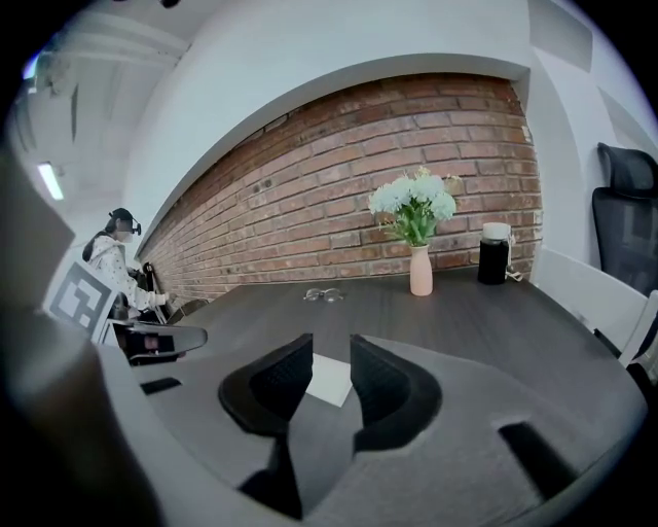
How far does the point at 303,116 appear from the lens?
459 millimetres

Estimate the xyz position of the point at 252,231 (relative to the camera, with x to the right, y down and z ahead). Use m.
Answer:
(-0.369, -0.134, 0.686)

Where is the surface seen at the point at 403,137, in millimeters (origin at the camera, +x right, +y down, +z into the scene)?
(232, -386, 390)

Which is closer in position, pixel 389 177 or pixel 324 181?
pixel 389 177

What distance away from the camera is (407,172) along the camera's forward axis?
422 mm

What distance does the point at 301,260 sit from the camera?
25.17 inches

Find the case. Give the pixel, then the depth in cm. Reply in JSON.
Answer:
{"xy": [330, 381], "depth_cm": 18.1}

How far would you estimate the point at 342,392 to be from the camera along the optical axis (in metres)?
0.17

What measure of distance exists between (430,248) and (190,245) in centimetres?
147.0

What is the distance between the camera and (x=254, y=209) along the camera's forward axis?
64.7cm

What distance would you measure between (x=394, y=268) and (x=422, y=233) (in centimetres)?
24.3

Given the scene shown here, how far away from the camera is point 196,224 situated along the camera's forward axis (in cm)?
84.4

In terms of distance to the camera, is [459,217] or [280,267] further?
[280,267]

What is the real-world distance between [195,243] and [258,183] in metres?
0.75

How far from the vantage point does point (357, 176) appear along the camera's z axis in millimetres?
477

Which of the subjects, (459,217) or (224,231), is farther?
(224,231)

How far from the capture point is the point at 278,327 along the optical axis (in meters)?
0.37

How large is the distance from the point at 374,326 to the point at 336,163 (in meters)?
0.51
